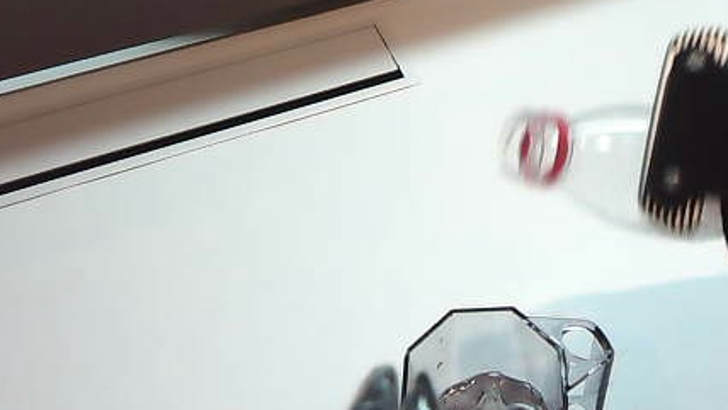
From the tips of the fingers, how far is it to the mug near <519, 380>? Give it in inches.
13.7 inches

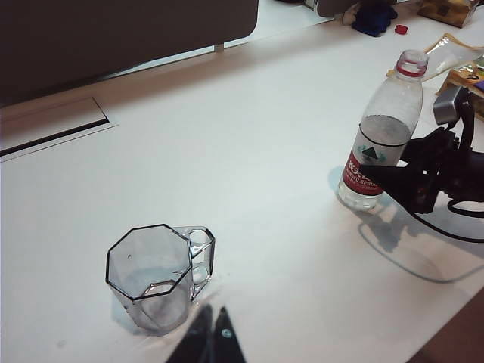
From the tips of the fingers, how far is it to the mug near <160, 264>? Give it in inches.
12.5 inches

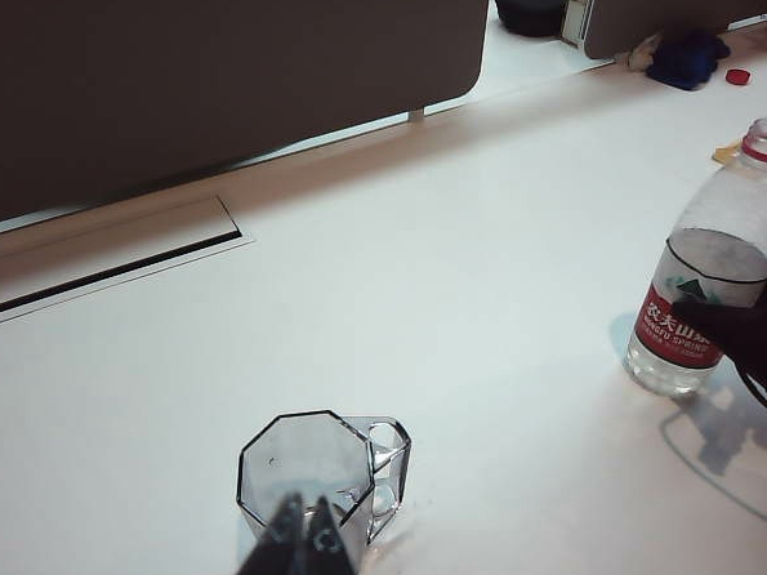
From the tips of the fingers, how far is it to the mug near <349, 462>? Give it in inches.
11.8 inches

